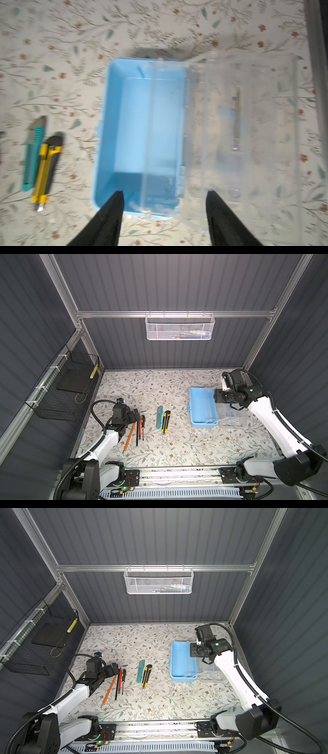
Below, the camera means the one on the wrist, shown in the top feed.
Depth estimate for the light-blue box seen at 139,132, please. (in mm) Leave out the unit.
324
From this vantage point, how far off is pixel 286,213 (mm)? Leave out the unit.
284
the depth at pixel 184,236 (mm)? Leave out the unit.
295
